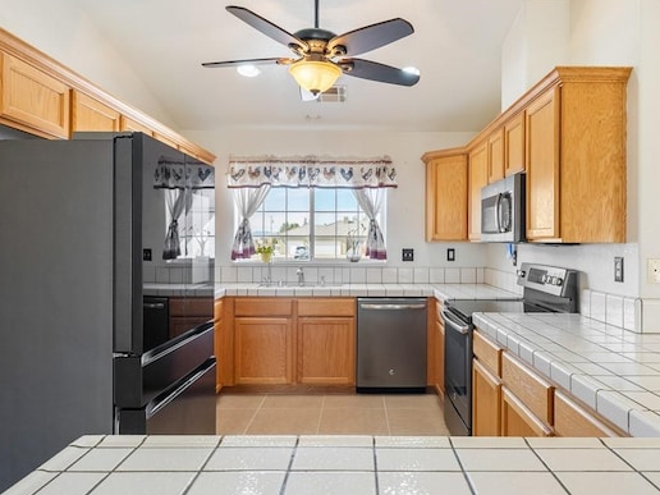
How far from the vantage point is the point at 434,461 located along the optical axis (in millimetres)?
671

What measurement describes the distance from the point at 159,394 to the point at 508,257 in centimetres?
276

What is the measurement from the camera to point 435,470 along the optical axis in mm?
641

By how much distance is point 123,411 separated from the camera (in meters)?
1.63

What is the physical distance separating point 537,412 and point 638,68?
148 cm

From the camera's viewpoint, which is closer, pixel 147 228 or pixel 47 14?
pixel 147 228

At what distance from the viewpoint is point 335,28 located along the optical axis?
9.61 ft

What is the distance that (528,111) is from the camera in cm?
225

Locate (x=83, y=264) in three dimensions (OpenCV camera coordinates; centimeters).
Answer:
(-87, 6, 165)

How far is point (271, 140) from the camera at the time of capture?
425cm

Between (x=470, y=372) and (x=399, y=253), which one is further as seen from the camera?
(x=399, y=253)

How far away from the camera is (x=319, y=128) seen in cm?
419

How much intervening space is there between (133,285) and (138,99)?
246cm

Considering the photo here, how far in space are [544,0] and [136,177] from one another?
243 centimetres

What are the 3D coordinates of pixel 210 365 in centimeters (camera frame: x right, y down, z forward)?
(-59, 58, 225)

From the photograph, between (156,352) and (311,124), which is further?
(311,124)

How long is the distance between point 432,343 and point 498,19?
2.34 m

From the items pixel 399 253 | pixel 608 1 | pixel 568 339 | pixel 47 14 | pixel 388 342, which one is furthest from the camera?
pixel 399 253

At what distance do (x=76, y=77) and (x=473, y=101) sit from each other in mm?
2834

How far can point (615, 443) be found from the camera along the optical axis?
28.8 inches

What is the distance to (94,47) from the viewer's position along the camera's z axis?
3.02m

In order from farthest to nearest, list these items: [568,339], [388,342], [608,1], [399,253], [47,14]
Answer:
1. [399,253]
2. [388,342]
3. [47,14]
4. [608,1]
5. [568,339]

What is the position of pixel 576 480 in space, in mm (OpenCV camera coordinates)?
(345, 326, 601)
